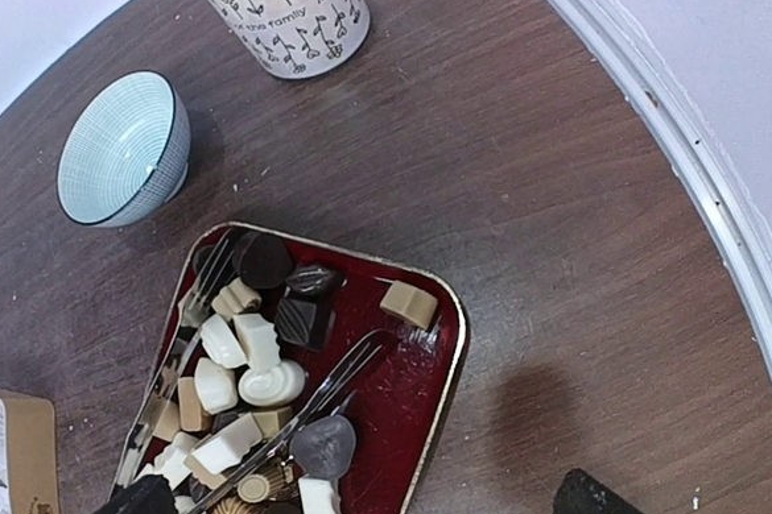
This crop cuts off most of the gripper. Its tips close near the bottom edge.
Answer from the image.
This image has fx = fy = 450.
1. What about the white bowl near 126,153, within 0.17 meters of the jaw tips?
no
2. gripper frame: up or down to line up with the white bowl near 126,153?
up
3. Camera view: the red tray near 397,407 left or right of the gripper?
right
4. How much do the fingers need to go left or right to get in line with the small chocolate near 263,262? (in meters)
0.05 meters to the left
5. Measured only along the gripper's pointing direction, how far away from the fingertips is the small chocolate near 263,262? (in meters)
about 0.16 meters
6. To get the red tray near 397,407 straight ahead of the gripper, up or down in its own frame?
down
